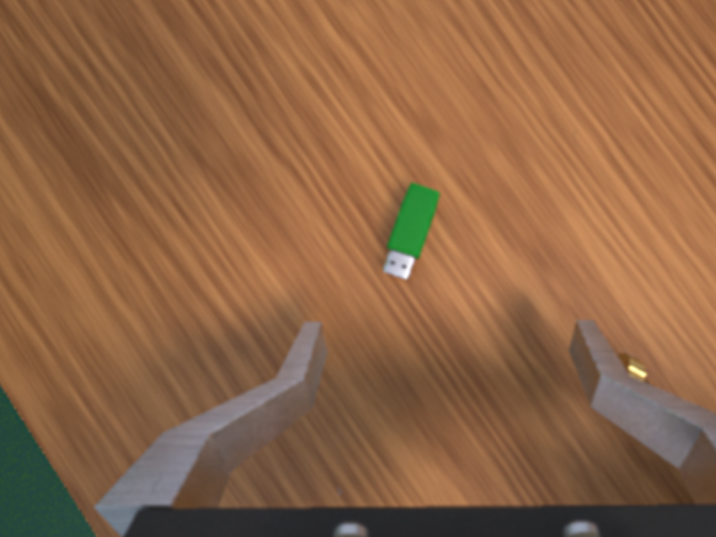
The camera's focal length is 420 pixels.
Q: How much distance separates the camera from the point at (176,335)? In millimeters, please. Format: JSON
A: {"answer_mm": 138}
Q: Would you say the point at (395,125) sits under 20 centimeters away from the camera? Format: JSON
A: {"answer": true}
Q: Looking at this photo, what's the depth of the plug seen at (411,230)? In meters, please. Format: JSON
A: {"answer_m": 0.123}
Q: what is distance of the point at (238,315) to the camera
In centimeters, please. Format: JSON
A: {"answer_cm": 13.6}
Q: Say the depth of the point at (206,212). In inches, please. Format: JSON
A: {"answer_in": 5.5}
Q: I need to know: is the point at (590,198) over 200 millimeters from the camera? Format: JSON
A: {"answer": false}
